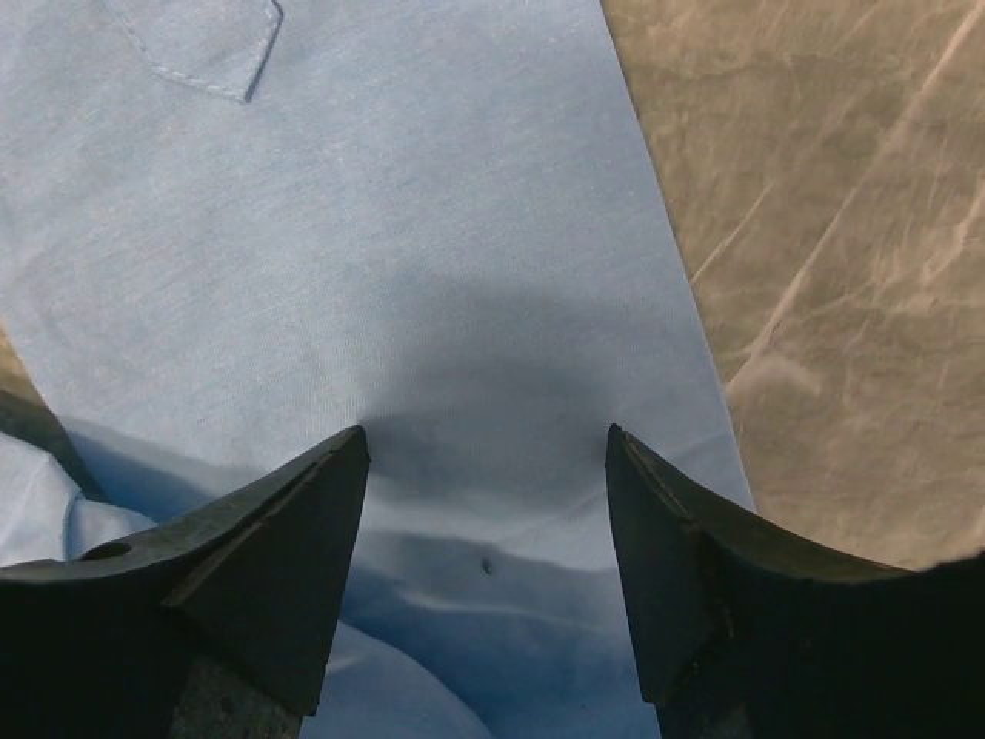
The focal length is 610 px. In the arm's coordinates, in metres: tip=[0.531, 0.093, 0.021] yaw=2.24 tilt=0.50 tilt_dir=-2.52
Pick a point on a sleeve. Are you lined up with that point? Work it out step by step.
Sleeve: at (382, 696)
Spot straight below the gripper: (484, 436)
Error right in the image ~ -0.029 m
Error up in the image ~ -0.072 m
Image right, in the arm's axes = (cos(yaw), sin(yaw)) = (cos(2.24), sin(2.24)) = (-0.620, 0.784)
Image up, in the arm's axes = (-sin(yaw), cos(yaw)) = (-0.784, -0.620)
Move = error right * image right + error up * image up = -0.029 * (-0.620, 0.784) + (-0.072) * (-0.784, -0.620) = (0.074, 0.022) m
New position = tip + move = (0.531, 0.093) + (0.074, 0.022) = (0.605, 0.115) m
Distance to move = sqrt(0.074**2 + 0.022**2) = 0.077 m
Lined up (within 0.02 m)? 0.077 >= 0.02, so no
